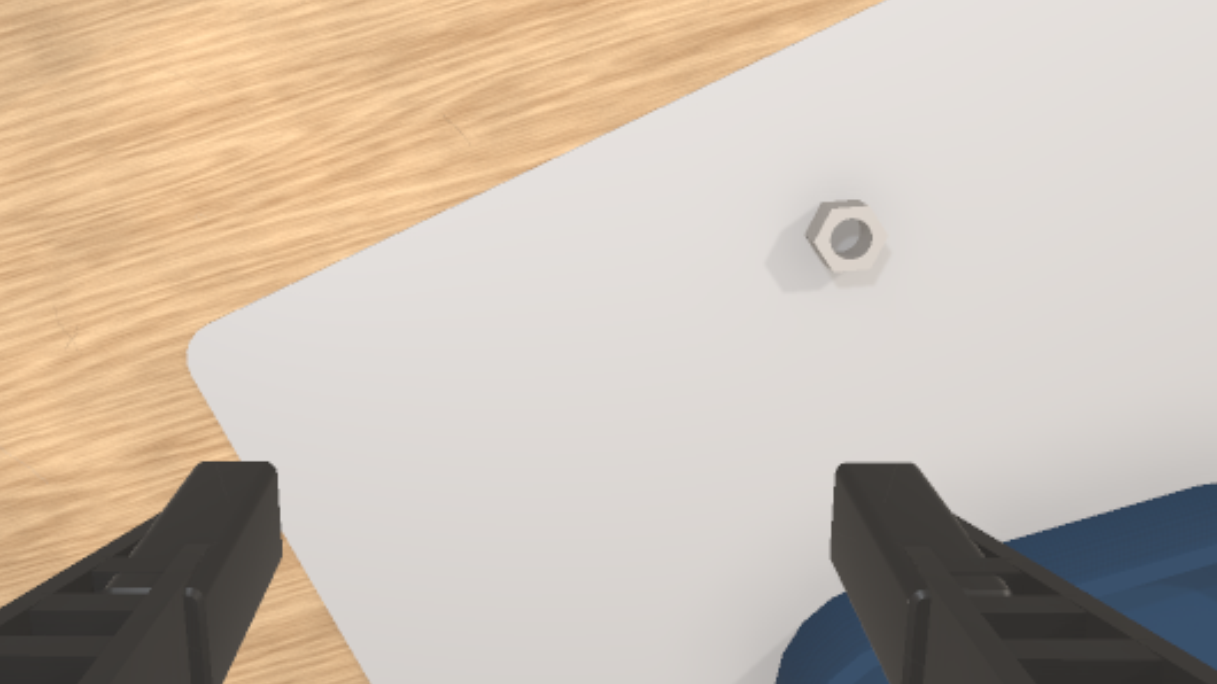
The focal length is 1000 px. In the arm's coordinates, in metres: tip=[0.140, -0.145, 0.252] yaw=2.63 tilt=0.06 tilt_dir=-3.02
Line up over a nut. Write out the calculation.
Nut: at (859, 249)
Going straight down, the gripper lands at: (526, 203)
Offset right in the image ≈ 0.100 m
Offset up in the image ≈ -0.014 m
Image right, in the arm's axes = (cos(yaw), sin(yaw)) = (cos(2.63), sin(2.63)) = (-0.872, 0.490)
Image up, in the arm's axes = (-sin(yaw), cos(yaw)) = (-0.490, -0.872)
Move = offset right × image right + offset up × image up = 0.100 × (-0.872, 0.490) + (-0.014) × (-0.490, -0.872) = (-0.080, 0.061) m
Target = tip + move = (0.140, -0.145) + (-0.080, 0.061) = (0.060, -0.084) m
Length of the move = √((-0.080)² + 0.061²) = 0.101 m
Lined up already (within 0.02 m)? 0.101 ≥ 0.02, so no
